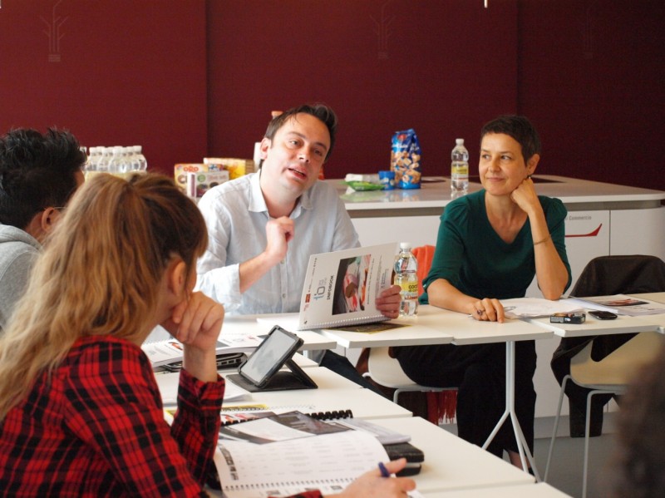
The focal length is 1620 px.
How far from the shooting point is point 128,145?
1092 centimetres

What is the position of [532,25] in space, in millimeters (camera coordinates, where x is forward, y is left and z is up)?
(12145, -1497, 1675)

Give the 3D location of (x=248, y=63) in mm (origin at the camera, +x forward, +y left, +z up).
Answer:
(11289, 582, 1291)

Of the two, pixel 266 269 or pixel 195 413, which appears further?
pixel 266 269

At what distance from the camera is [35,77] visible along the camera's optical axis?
10.6 meters

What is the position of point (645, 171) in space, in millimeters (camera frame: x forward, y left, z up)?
(12803, -2471, 610)

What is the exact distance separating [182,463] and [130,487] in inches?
3.7

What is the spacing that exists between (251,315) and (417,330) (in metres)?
0.71

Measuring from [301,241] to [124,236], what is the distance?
11.0ft

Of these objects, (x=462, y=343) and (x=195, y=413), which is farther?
(x=462, y=343)

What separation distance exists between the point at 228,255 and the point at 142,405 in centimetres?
333

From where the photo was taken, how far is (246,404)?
3.43 meters

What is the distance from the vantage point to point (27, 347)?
2.23 meters

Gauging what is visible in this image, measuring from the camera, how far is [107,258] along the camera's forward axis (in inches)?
88.9

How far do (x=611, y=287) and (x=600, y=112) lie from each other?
6.68 m

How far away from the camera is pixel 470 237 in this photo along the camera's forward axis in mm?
5685

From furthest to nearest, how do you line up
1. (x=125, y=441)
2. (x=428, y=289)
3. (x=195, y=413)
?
1. (x=428, y=289)
2. (x=195, y=413)
3. (x=125, y=441)

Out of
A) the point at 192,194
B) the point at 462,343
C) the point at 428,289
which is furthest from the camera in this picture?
the point at 192,194

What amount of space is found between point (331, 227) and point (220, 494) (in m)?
3.17

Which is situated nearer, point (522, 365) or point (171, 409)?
point (171, 409)

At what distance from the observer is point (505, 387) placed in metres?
5.40

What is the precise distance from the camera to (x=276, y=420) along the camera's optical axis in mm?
3072

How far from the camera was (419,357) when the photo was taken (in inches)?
217
